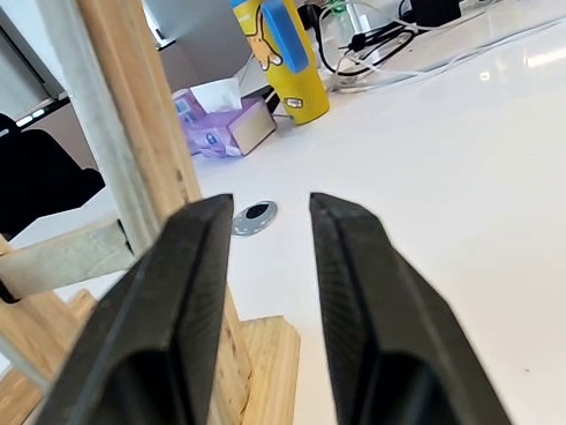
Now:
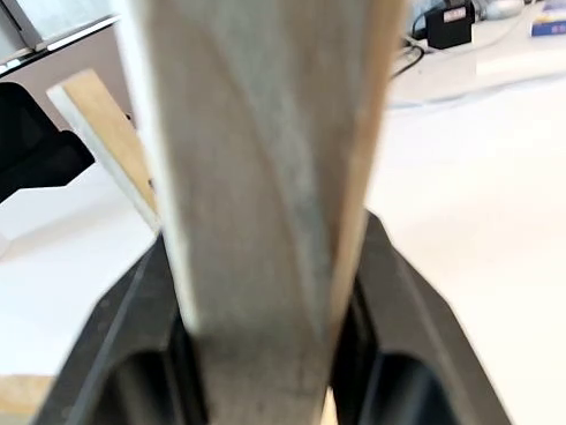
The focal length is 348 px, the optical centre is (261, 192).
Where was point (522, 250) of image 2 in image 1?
[518, 177]
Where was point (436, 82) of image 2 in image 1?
[426, 54]
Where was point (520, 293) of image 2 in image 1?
[517, 218]
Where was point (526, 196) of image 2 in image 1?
[520, 130]
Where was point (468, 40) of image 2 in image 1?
[457, 16]
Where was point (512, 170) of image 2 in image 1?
[505, 110]
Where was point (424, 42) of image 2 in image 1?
[413, 24]
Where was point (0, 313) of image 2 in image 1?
hidden
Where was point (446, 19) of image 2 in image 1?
out of view
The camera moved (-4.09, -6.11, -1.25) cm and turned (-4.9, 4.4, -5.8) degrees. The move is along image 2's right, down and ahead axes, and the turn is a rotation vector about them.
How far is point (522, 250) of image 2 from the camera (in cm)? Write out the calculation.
Match in image 1: (518, 177)
Lens distortion: small
With the camera's turn undone = (518, 177) rotated by (4.9, -4.4, 5.8) degrees = (481, 172)
Disparity in y = 172 - 250 = -78 px
Pixels from centre = 172 - 192 = -20 px
Depth = (focal length * move down - pixels from centre * move ahead) / disparity = (348 * (-6.11) - (-20) * (-1.25)) / (-78) = (-2126.28 - 25) / (-78) = -2151.28 / (-78) = 27.6 cm
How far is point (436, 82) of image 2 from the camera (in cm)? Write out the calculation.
Match in image 1: (426, 54)
Lens distortion: small
With the camera's turn undone = (426, 54) rotated by (4.9, -4.4, 5.8) degrees = (414, 40)
Disparity in y = 40 - 82 = -42 px
Pixels from centre = 40 - 192 = -152 px
Depth = (focal length * move down - pixels from centre * move ahead) / disparity = (348 * (-6.11) - (-152) * (-1.25)) / (-42) = (-2126.28 - 190) / (-42) = -2316.28 / (-42) = 55.1 cm
